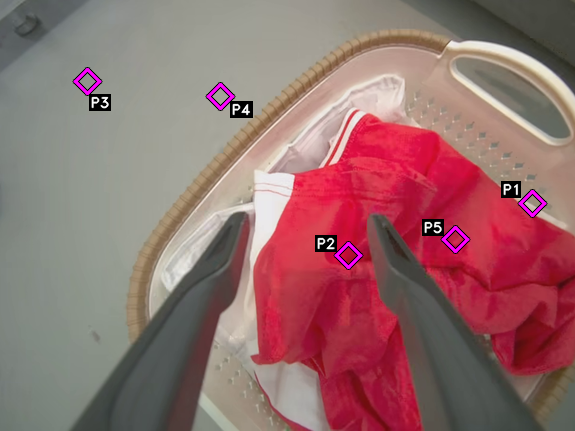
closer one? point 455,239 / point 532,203 Point 455,239.
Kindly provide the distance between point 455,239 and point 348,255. 7.9 cm.
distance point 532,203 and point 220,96 35.2 cm.
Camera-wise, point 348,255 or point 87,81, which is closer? Point 348,255.
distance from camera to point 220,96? 37.0 cm.
